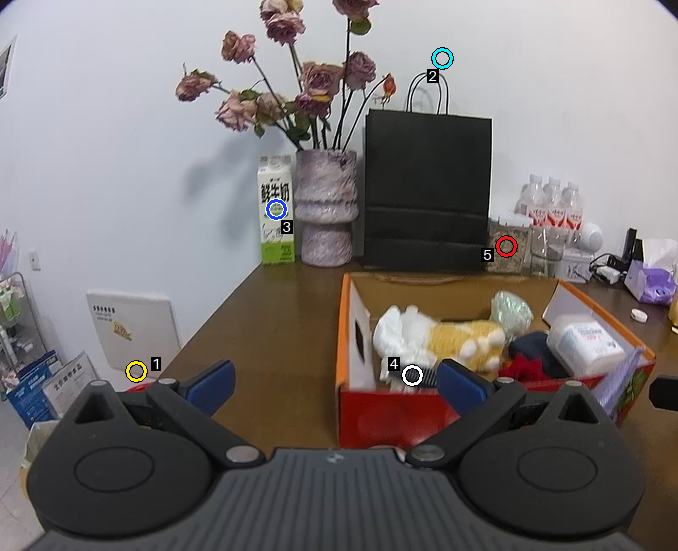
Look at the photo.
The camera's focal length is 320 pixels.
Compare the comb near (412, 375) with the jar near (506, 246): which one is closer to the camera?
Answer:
the comb
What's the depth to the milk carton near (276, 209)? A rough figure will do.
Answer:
approximately 65 cm
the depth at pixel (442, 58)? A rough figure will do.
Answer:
approximately 57 cm
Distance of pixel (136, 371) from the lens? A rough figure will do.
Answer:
approximately 101 cm
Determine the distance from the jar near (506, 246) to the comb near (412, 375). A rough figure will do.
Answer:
approximately 52 cm
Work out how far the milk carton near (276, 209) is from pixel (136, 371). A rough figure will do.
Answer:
approximately 89 cm
